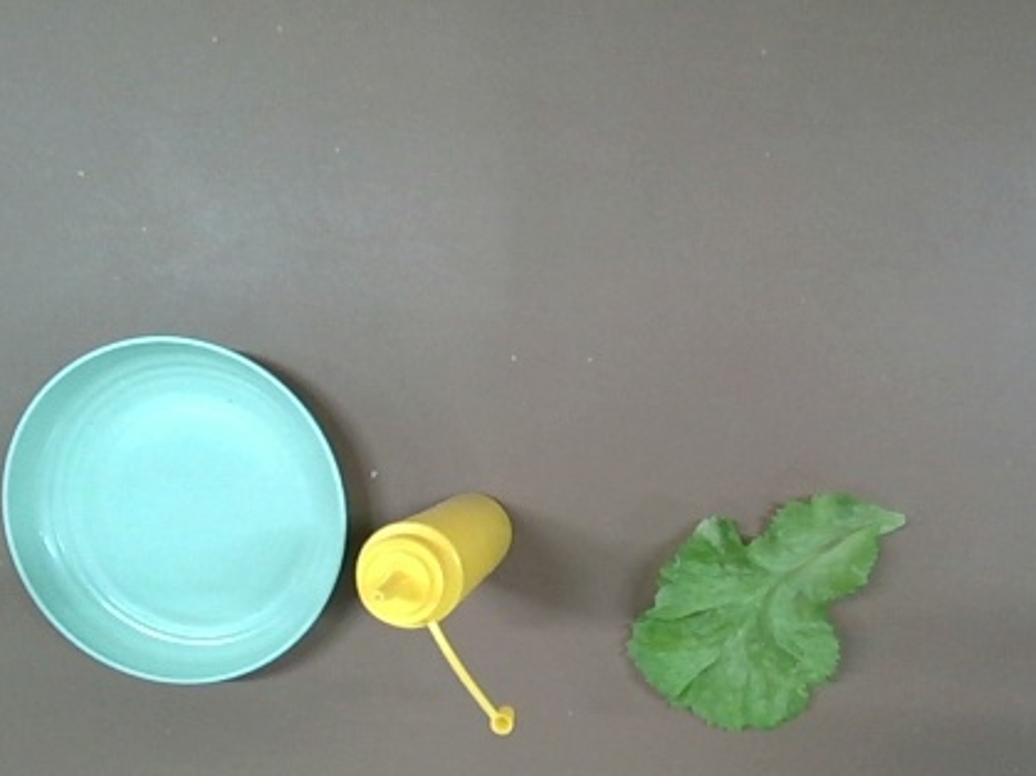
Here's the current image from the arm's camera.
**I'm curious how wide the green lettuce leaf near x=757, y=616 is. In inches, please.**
4.0 in

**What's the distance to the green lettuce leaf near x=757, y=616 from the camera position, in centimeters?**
54.5 cm

